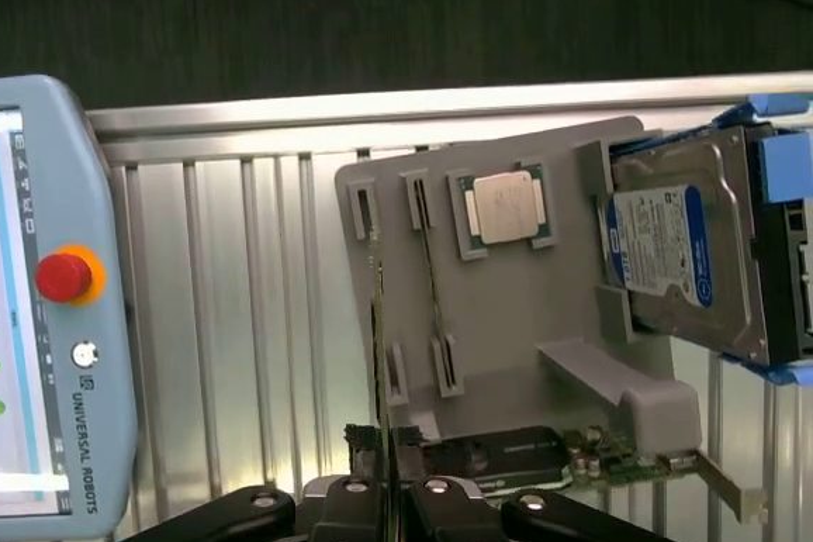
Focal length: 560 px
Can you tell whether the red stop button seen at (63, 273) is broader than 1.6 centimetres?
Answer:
Yes.
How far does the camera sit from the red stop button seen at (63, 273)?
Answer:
Around 12.6 inches.
